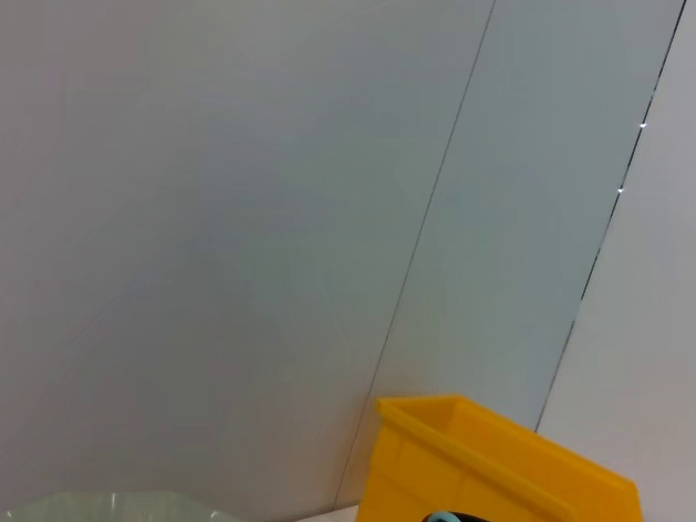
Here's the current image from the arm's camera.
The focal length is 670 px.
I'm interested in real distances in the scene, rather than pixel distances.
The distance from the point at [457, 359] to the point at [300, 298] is 27 centimeters.
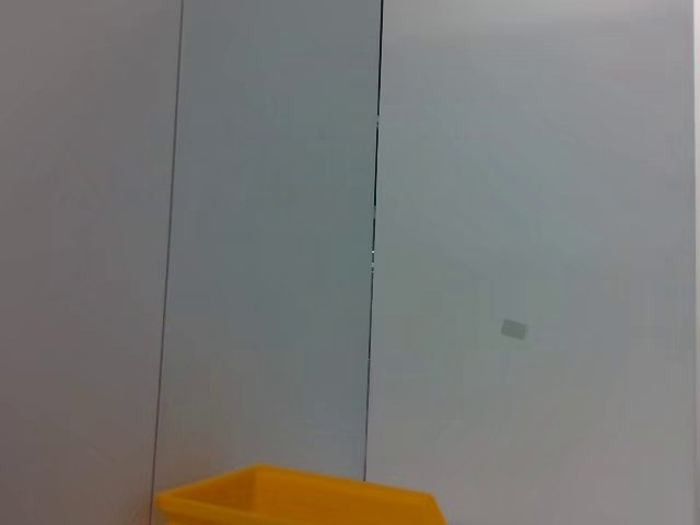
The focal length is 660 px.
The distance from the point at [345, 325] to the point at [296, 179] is 21 centimeters.
